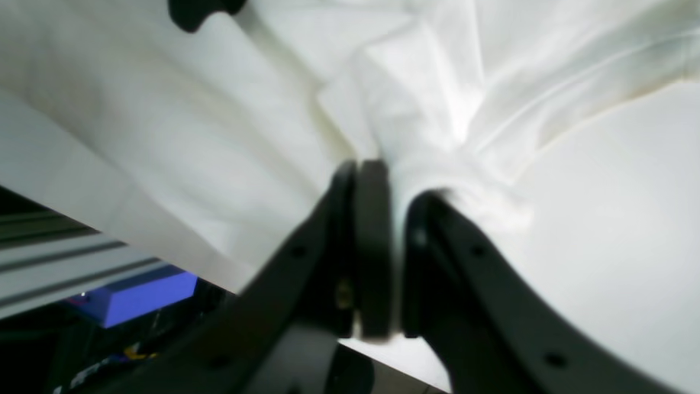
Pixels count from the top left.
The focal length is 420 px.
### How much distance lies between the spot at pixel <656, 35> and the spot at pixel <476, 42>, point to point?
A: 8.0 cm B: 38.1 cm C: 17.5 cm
A

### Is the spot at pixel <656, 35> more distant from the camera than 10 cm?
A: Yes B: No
A

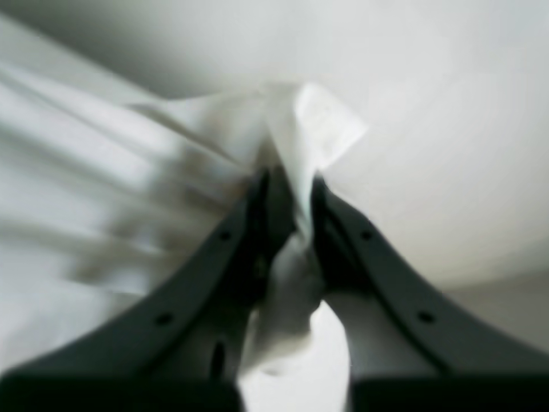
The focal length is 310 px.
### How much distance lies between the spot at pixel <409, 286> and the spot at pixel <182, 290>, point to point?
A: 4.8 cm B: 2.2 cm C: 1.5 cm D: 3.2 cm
A

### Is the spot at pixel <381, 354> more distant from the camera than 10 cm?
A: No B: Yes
A

